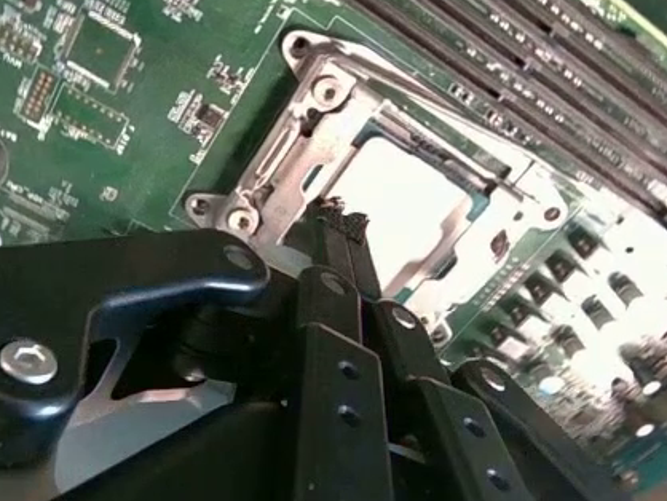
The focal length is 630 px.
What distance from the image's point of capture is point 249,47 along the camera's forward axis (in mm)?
173

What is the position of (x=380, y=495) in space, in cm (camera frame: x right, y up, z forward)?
(0.5, -2.8, 7.2)

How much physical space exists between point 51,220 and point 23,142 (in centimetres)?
2.6

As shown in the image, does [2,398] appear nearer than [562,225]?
Yes

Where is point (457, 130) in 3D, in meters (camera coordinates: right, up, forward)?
(0.035, 0.035, 0.188)

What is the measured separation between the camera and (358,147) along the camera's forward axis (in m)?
0.182

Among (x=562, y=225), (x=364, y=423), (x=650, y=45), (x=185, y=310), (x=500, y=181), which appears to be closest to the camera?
(x=364, y=423)

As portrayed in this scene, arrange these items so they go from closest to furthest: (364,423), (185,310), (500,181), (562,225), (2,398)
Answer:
1. (2,398)
2. (364,423)
3. (185,310)
4. (500,181)
5. (562,225)

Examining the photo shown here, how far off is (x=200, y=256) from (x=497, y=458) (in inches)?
2.24

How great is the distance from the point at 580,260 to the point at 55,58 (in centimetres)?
17.2

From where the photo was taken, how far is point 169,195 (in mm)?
191

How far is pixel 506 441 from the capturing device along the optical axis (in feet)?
0.362

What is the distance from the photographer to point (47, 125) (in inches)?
7.00

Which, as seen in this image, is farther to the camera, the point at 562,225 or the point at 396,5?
the point at 562,225

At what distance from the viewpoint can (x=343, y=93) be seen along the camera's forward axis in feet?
0.573

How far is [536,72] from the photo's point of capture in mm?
179

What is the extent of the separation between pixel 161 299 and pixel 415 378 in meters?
0.043

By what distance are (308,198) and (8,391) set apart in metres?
0.130

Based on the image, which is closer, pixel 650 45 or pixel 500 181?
pixel 650 45

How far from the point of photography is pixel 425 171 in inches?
7.25

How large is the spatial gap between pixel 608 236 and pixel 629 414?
0.259 feet

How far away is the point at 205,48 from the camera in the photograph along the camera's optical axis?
6.76 inches

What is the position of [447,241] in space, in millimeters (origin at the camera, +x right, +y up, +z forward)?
(34, 2, 195)
